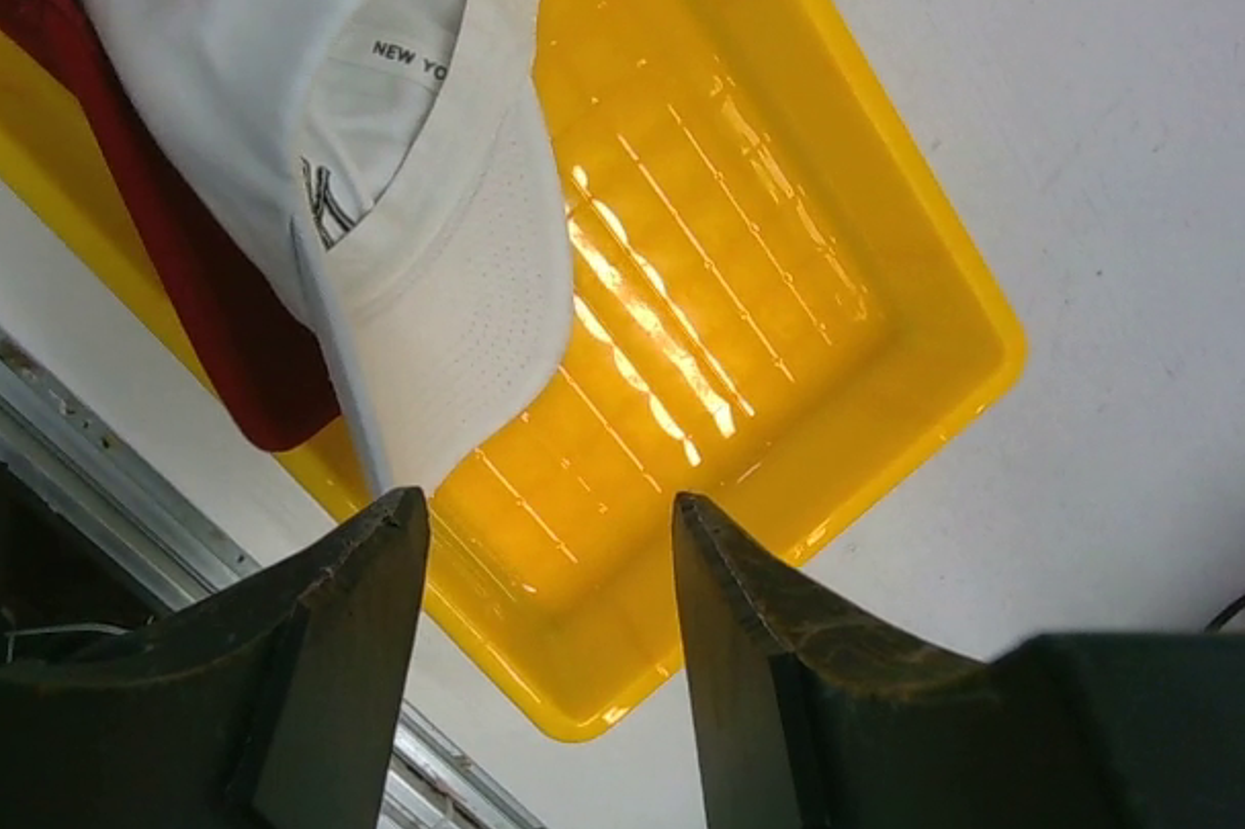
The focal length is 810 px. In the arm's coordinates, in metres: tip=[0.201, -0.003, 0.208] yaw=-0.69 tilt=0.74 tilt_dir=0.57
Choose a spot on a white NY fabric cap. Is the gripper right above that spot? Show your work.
White NY fabric cap: at (418, 148)
Spot straight below the gripper: (451, 377)
Gap right in the image ~ -0.009 m
Gap up in the image ~ 0.083 m
Image right, in the arm's axes = (cos(yaw), sin(yaw)) = (cos(-0.69), sin(-0.69)) = (0.771, -0.637)
Image up, in the arm's axes = (-sin(yaw), cos(yaw)) = (0.637, 0.771)
Move = gap right * image right + gap up * image up = -0.009 * (0.771, -0.637) + 0.083 * (0.637, 0.771) = (0.046, 0.070) m
Goal = tip + move = (0.201, -0.003) + (0.046, 0.070) = (0.247, 0.067) m
Distance to move = sqrt(0.046**2 + 0.070**2) = 0.084 m
Lined up (within 0.02 m)? 0.084 >= 0.02, so no
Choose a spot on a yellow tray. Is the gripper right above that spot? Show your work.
Yellow tray: at (797, 322)
Spot straight below the gripper: (451, 377)
Gap right in the image ~ 0.158 m
Gap up in the image ~ 0.015 m
Image right, in the arm's axes = (cos(yaw), sin(yaw)) = (cos(-0.69), sin(-0.69)) = (0.771, -0.637)
Image up, in the arm's axes = (-sin(yaw), cos(yaw)) = (0.637, 0.771)
Move = gap right * image right + gap up * image up = 0.158 * (0.771, -0.637) + 0.015 * (0.637, 0.771) = (0.131, -0.089) m
Goal = tip + move = (0.201, -0.003) + (0.131, -0.089) = (0.332, -0.092) m
Distance to move = sqrt(0.131**2 + (-0.089)**2) = 0.158 m
Lined up (within 0.02 m)? 0.158 >= 0.02, so no
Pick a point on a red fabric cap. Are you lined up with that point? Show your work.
Red fabric cap: at (265, 363)
Spot straight below the gripper: (451, 377)
Gap right in the image ~ -0.059 m
Gap up in the image ~ 0.015 m
Image right, in the arm's axes = (cos(yaw), sin(yaw)) = (cos(-0.69), sin(-0.69)) = (0.771, -0.637)
Image up, in the arm's axes = (-sin(yaw), cos(yaw)) = (0.637, 0.771)
Move = gap right * image right + gap up * image up = -0.059 * (0.771, -0.637) + 0.015 * (0.637, 0.771) = (-0.036, 0.049) m
Goal = tip + move = (0.201, -0.003) + (-0.036, 0.049) = (0.165, 0.046) m
Distance to move = sqrt((-0.036)**2 + 0.049**2) = 0.061 m
Lined up (within 0.02 m)? 0.061 >= 0.02, so no
